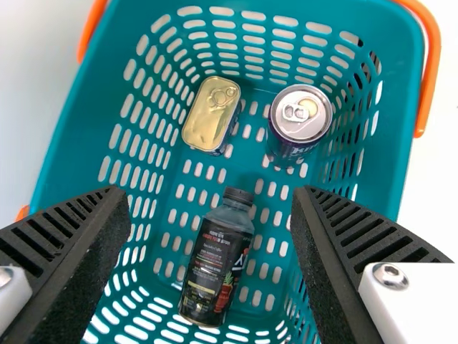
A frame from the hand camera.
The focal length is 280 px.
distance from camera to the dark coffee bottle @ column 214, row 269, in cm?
31.8 cm

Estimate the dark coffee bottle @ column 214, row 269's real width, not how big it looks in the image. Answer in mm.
60 mm

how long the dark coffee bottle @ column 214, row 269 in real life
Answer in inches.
6.3 in

